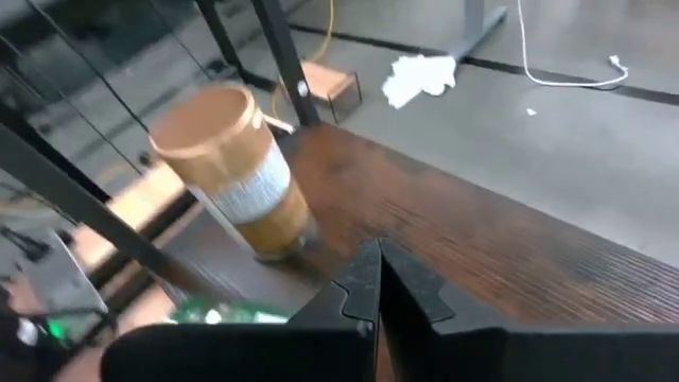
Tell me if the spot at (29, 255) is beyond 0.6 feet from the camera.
Yes.
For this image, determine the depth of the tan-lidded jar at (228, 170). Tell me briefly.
Its depth is about 0.6 feet.
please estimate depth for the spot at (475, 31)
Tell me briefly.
Maybe 6.2 feet.
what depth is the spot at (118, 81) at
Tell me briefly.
Approximately 8.8 feet.
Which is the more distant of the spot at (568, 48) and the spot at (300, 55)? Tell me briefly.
Looks like the spot at (300, 55).
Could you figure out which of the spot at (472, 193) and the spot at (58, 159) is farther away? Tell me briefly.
That's the spot at (58, 159).
